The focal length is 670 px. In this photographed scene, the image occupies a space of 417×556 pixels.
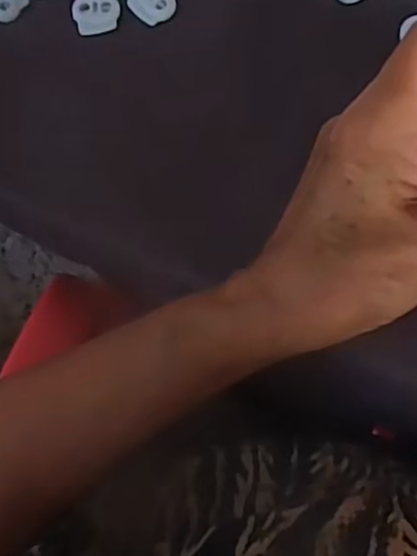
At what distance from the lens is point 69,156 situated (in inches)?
12.78

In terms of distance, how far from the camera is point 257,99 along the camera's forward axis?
1.031ft

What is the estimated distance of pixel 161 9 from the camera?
317 mm

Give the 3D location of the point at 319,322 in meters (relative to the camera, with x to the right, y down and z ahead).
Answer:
(0.040, 0.016, 0.246)

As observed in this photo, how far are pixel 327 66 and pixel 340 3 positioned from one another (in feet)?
0.098

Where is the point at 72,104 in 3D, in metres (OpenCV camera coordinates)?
(-0.066, -0.084, 0.323)

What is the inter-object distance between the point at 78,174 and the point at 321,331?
0.147 m

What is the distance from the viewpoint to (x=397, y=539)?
0.964ft

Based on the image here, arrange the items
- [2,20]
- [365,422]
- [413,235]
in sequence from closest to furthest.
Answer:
[413,235]
[2,20]
[365,422]

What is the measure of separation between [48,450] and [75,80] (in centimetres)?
17.5

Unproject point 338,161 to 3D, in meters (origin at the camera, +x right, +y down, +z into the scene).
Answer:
(0.046, -0.042, 0.244)

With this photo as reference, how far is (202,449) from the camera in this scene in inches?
13.54

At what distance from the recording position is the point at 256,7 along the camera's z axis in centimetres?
31.4

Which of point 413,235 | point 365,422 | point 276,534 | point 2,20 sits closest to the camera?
point 413,235

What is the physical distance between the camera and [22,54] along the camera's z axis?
32.2 centimetres

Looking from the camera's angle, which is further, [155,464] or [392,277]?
[155,464]

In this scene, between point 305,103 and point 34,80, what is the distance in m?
0.131

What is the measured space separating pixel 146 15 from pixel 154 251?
11.3 centimetres

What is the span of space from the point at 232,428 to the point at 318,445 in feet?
0.144

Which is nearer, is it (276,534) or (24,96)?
(276,534)

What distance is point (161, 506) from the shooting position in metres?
0.333

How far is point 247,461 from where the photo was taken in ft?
1.112

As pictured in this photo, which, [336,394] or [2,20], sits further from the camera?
[336,394]
